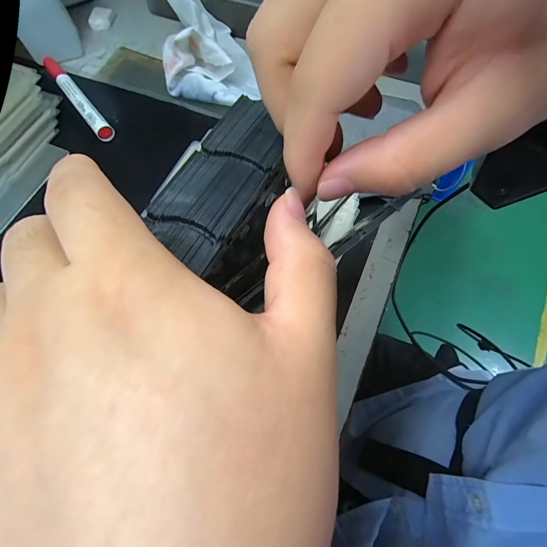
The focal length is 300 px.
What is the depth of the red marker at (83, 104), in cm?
32.0
